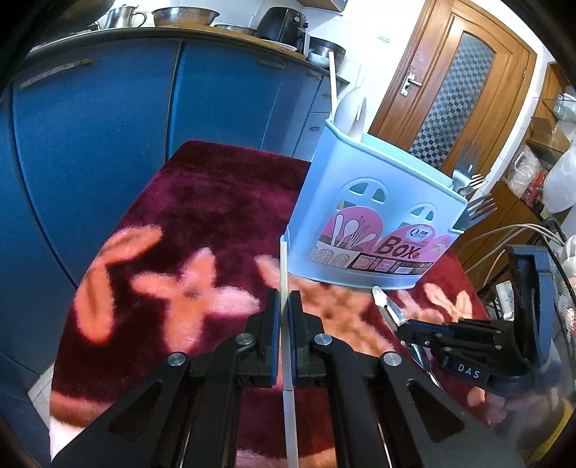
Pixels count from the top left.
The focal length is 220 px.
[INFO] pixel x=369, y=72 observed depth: 42.5 in
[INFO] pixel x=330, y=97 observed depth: 46.3 in
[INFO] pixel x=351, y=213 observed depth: 6.5 in
